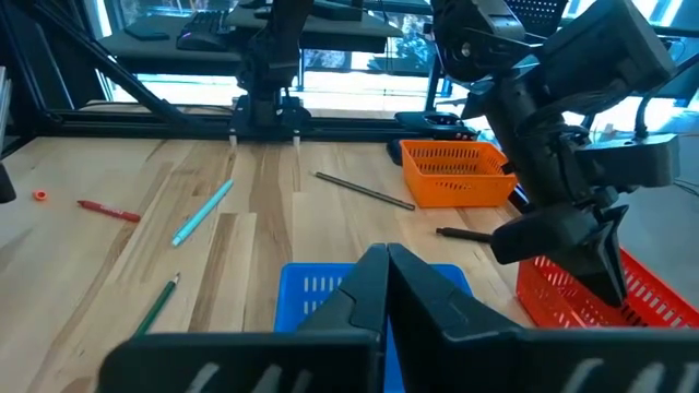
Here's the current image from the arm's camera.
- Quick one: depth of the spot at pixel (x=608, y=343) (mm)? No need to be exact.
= 34
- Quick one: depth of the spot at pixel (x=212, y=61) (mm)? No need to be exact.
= 865
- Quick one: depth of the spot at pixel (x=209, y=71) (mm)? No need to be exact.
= 876
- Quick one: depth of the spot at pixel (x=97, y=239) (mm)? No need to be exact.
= 368
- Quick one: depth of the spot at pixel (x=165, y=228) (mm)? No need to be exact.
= 394
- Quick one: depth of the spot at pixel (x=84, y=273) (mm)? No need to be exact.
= 329
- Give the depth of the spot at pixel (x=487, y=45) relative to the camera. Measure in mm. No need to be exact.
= 319
